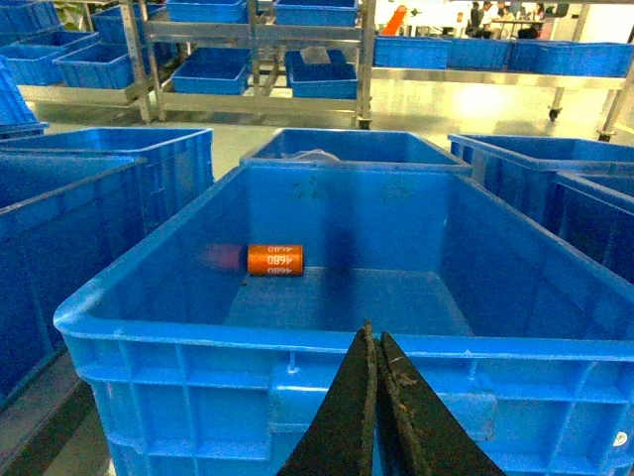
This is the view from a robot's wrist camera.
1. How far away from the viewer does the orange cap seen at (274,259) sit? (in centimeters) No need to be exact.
57 centimeters from the camera.
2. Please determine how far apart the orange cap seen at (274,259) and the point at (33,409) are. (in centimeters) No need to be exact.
The distance is about 32 centimeters.
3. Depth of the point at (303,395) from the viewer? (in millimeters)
The camera is 177 millimeters from the point at (303,395).
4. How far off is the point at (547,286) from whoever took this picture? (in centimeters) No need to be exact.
About 32 centimeters.
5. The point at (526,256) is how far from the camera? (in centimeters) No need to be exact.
I'd estimate 35 centimeters.
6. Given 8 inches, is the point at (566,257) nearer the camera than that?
no
